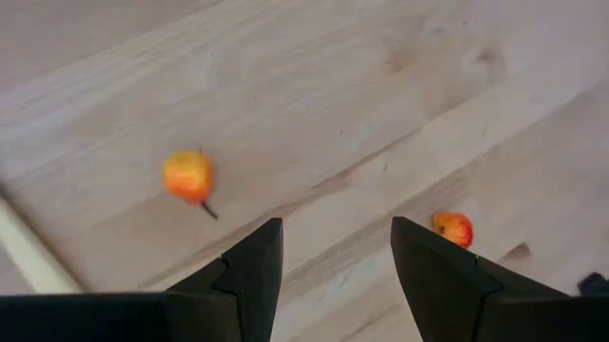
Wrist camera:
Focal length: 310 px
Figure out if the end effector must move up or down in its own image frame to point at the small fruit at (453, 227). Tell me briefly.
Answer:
Down, in the image.
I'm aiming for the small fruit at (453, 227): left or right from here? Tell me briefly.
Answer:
Right, as far as I can tell.
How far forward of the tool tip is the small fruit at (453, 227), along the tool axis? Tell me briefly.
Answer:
I'd say 10.9 centimetres.
